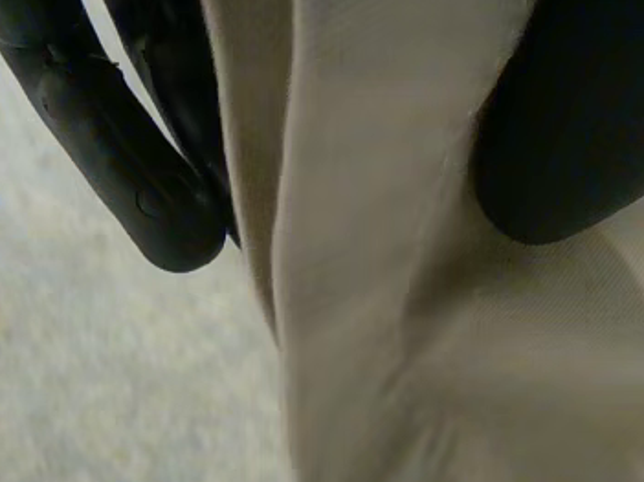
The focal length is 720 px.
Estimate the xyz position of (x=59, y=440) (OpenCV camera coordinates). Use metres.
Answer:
(-0.233, 0.178, 0.641)

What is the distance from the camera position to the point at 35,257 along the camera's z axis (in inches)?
25.16

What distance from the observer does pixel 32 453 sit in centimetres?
63.3

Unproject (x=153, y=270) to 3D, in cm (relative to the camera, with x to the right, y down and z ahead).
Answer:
(-15.6, 2.8, 67.4)

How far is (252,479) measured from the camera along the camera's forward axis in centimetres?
69.9

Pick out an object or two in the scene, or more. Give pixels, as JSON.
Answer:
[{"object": "trousers", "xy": [498, 466]}]

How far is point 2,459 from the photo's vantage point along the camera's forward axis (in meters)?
0.625

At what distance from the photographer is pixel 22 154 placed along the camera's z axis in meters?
0.638

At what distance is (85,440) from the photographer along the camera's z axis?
2.128 ft

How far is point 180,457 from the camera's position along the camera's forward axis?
67.7 centimetres

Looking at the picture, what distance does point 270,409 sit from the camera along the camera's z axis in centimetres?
71.0
